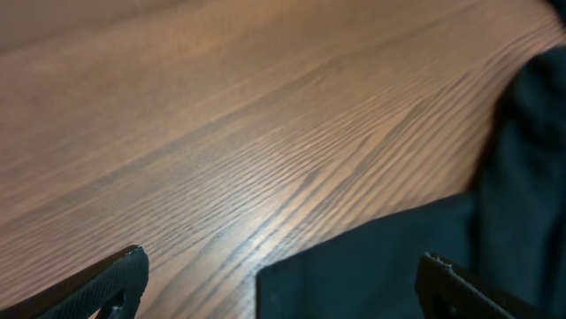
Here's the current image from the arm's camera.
Does reaching the black garment at [493, 227] mean moving the hand left or right? right
Is the gripper going to be short of the black garment at [493, 227] even after moving 30 cm in the direction it points? True or false? False.
